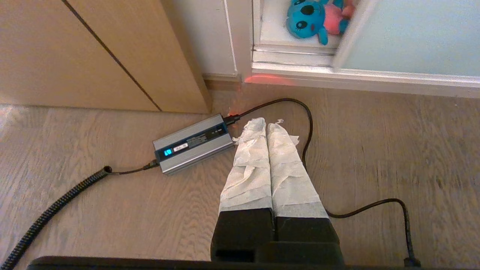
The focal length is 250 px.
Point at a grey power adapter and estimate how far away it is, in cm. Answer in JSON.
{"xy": [193, 143], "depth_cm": 71.9}
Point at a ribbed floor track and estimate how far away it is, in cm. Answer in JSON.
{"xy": [292, 56], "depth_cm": 77.7}
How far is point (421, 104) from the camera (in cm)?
77.8
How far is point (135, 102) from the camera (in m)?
0.738
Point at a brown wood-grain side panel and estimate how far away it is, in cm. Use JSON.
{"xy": [75, 56], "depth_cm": 53.6}
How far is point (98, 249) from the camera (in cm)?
69.4
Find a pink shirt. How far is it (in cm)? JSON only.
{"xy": [332, 20], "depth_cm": 72.5}
